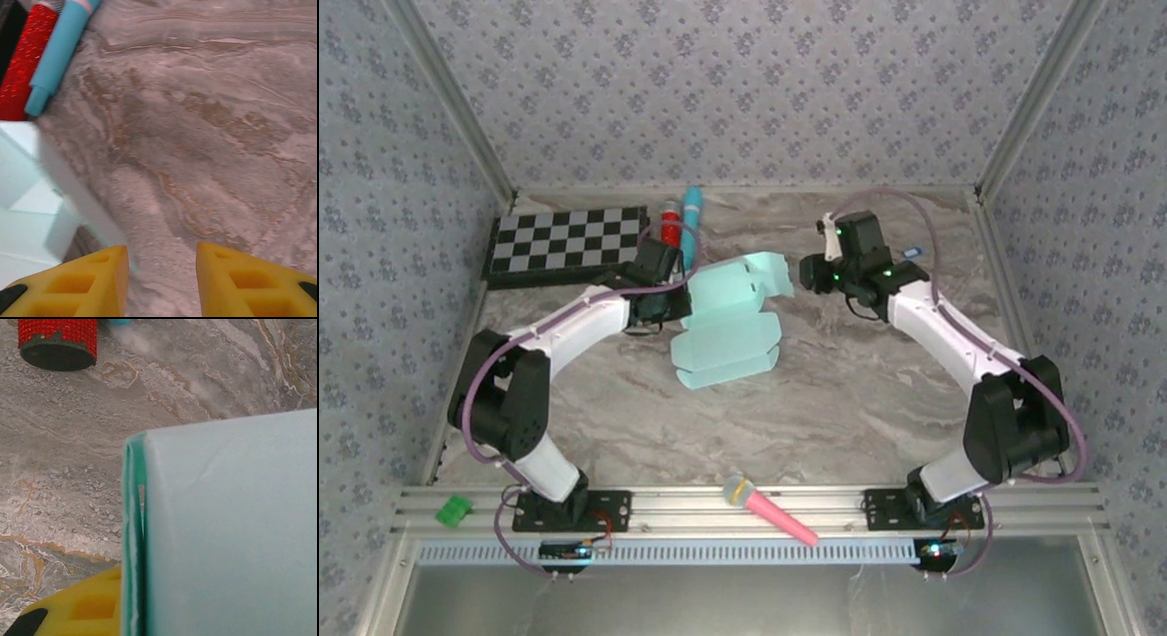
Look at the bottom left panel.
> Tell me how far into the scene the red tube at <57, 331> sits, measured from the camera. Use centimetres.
12.7 centimetres.
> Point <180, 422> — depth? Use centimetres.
18.4 centimetres.
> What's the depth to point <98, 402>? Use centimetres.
16.9 centimetres.
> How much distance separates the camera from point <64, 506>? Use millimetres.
162 millimetres.
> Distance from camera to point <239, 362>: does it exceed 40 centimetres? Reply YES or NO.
NO.
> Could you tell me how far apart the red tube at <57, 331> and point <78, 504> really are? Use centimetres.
9.1 centimetres.
